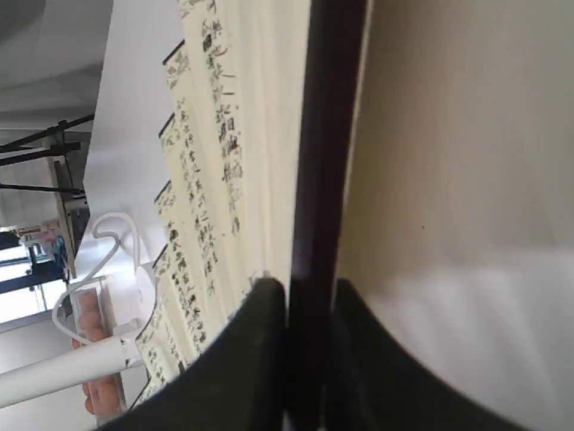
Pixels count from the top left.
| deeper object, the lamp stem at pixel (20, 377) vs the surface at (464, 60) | lamp stem at pixel (20, 377) |
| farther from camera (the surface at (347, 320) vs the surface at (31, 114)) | surface at (31, 114) |
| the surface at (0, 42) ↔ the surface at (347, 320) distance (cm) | 220.6 |
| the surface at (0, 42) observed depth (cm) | 194.2 |
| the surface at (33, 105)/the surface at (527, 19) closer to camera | surface at (527, 19) |
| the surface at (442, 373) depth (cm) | 17.5 |
